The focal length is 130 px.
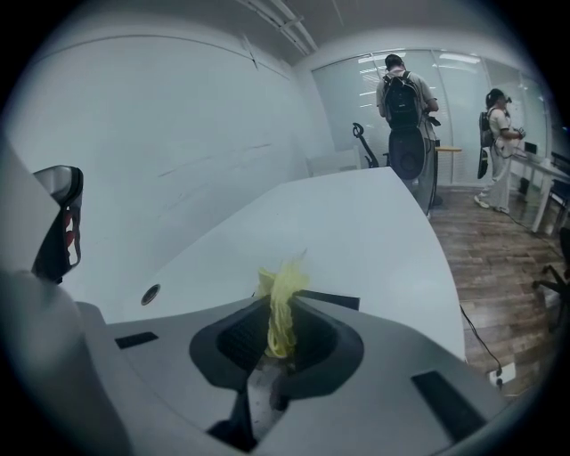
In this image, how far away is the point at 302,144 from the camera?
154.6 cm

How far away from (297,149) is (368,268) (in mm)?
1657

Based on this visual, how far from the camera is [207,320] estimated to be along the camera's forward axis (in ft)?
0.221

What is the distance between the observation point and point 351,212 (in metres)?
0.260

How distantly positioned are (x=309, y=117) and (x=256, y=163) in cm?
162.6

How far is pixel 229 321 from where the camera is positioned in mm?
68

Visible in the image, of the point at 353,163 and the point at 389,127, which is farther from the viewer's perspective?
the point at 389,127

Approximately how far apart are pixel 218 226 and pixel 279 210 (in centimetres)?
23.8

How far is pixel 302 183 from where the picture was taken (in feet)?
2.049

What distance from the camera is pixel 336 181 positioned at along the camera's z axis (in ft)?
1.575

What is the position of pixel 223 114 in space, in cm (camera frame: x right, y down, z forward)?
(-40.4, -77.6, 69.7)

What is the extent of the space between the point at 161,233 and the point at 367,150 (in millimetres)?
2078

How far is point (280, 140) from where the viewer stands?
119.6cm

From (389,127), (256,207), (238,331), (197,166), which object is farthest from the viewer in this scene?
(389,127)

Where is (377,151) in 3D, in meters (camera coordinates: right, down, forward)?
(1.516, -1.256, 1.734)

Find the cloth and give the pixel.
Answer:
[281, 307]

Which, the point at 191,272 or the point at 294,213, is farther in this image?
the point at 294,213

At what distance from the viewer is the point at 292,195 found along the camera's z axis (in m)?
0.488
